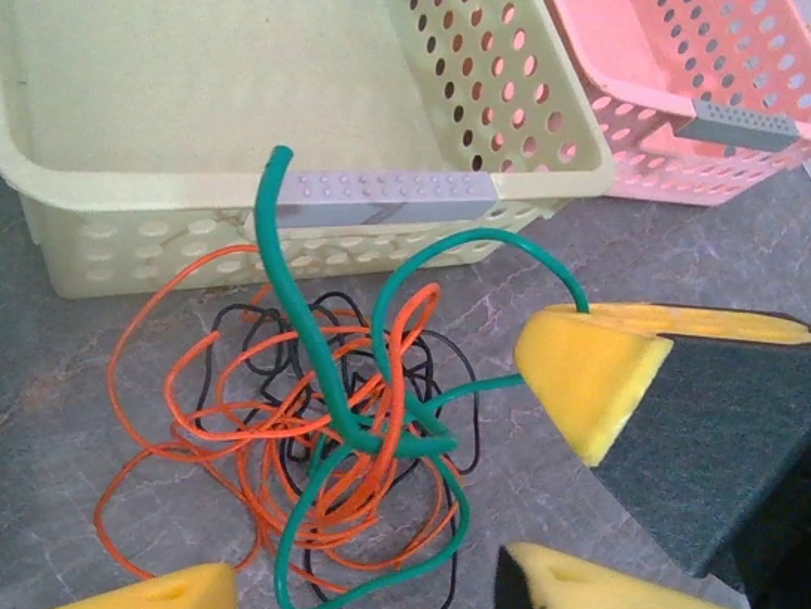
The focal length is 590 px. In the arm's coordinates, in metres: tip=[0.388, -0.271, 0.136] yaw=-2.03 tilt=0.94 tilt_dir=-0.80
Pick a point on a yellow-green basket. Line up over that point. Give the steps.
Yellow-green basket: pixel (380, 191)
Where the gripper would land: (218, 597)
Error right in the picture ≈ 0.021 m
Error up in the picture ≈ 0.109 m
Picture right, in the arm's axes = (cos(yaw), sin(yaw)) = (cos(-2.03), sin(-2.03)) = (-0.443, -0.896)
Picture up, in the arm's axes = (-sin(yaw), cos(yaw)) = (0.896, -0.443)
Move = error right * picture right + error up * picture up = 0.021 * (-0.443, -0.896) + 0.109 * (0.896, -0.443) = (0.088, -0.067) m
New position = tip + move = (0.388, -0.271) + (0.088, -0.067) = (0.476, -0.338) m
Length of the move = sqrt(0.088^2 + (-0.067)^2) = 0.111 m
Lined up already (within 0.02 m)? 0.111 >= 0.02, so no
